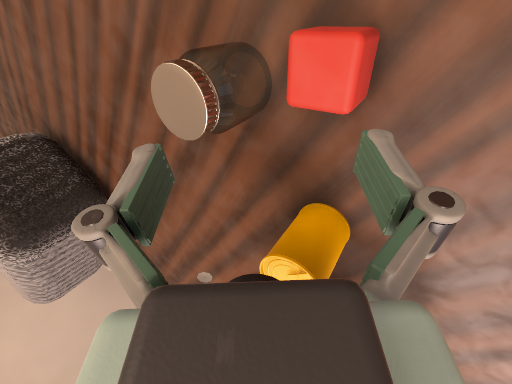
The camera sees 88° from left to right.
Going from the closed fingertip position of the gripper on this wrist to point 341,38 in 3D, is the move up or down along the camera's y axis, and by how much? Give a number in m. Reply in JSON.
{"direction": "up", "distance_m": 0.074}

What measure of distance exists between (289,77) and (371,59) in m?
0.057

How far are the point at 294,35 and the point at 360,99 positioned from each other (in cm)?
6.4

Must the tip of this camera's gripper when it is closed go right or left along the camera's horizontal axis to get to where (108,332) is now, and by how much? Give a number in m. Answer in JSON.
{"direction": "left", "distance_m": 0.033}

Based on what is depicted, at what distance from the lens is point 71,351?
893 mm

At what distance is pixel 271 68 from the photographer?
0.243 m

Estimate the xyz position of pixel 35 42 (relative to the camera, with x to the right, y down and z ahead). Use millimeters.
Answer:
(-373, -253, 446)

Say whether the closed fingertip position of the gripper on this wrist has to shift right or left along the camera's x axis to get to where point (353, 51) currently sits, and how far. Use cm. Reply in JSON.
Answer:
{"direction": "right", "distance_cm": 5.6}

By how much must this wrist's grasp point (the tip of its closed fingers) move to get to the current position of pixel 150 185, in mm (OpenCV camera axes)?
(-49, 15, -19)

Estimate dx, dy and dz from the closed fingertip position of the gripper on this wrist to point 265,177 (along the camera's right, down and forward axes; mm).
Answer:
(9, 1, 179)

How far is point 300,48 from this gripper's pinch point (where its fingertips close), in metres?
0.088

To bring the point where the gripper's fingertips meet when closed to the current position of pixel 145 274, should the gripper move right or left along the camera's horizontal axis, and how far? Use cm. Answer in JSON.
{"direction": "left", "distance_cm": 3.5}

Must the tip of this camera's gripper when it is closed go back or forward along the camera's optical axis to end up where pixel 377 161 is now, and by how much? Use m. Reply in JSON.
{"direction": "back", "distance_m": 0.025}

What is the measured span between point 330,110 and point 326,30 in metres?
0.049

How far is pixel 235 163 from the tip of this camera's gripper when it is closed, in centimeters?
19.8

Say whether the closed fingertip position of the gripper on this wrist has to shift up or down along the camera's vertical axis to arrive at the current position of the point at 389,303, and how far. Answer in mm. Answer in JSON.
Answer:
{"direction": "down", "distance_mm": 41}

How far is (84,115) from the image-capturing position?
48.0 cm

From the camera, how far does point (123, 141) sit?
0.451 m

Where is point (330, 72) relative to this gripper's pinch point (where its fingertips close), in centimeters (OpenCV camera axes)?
(4.5, -5.9, 3.5)

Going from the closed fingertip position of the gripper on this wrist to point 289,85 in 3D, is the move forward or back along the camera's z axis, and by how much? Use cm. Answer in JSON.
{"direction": "forward", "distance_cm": 5.5}
